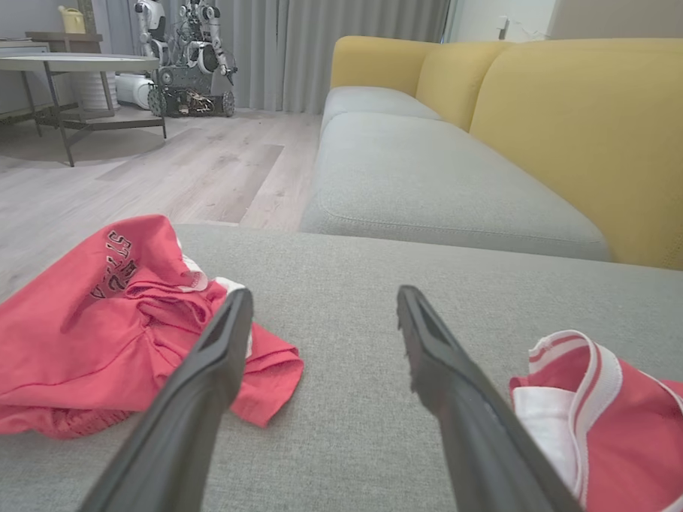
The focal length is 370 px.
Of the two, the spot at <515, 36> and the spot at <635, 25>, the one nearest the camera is the spot at <635, 25>.
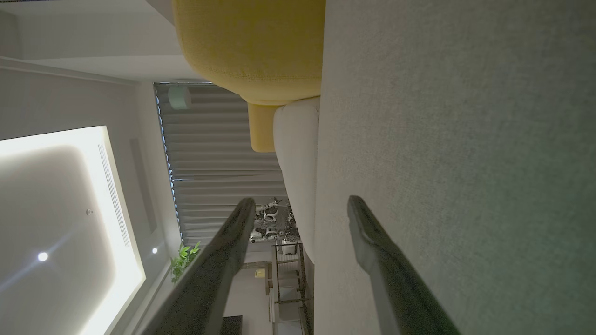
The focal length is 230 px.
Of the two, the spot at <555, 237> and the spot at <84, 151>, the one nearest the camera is the spot at <555, 237>.
